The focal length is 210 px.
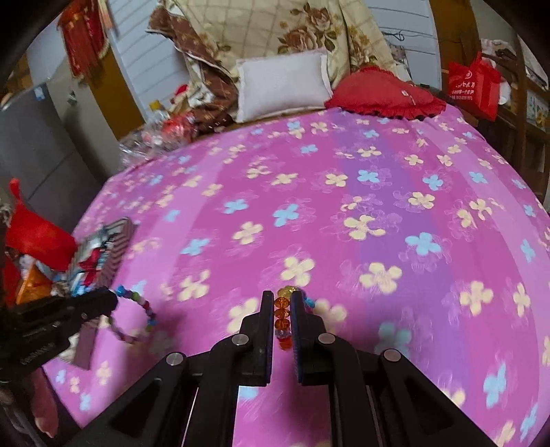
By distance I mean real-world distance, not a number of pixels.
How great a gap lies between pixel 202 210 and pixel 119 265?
21.0 centimetres

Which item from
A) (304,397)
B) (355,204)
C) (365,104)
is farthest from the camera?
(365,104)

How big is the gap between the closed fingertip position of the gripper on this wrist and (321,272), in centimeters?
10.7

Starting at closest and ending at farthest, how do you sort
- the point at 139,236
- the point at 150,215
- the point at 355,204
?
the point at 355,204, the point at 139,236, the point at 150,215

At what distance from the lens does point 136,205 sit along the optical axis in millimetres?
490

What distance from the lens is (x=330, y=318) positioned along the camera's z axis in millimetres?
190

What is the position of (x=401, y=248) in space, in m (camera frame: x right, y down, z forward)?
(0.143, 0.006, 0.214)

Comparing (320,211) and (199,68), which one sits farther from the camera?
(199,68)

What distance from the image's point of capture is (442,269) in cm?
18.0

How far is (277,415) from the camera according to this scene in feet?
0.46

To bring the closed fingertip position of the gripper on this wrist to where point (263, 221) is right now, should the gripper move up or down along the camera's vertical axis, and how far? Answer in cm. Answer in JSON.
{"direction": "up", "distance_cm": 6.8}

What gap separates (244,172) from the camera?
16.22 inches

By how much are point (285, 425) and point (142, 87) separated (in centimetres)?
156.3

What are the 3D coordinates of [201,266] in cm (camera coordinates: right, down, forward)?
(-10.4, 3.2, 27.6)

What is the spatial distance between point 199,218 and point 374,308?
0.30 meters

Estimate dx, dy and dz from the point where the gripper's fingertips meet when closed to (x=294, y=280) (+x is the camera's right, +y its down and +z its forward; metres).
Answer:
(0.017, 0.003, 0.098)

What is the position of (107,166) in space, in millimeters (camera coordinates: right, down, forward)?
(-1452, -661, 1293)

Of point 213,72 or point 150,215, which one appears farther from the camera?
point 213,72

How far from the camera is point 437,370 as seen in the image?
0.400ft

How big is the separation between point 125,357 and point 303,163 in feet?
1.44

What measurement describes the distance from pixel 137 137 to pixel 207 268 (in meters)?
1.01

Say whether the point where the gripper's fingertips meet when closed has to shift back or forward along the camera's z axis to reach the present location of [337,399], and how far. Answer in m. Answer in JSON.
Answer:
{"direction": "back", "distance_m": 0.087}

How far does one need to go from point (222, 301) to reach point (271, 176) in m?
0.24

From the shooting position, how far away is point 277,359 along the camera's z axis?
0.18 meters

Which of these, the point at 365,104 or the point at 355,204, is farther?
the point at 365,104

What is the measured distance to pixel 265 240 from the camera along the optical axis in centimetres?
27.7

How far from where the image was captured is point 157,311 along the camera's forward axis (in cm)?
24.4
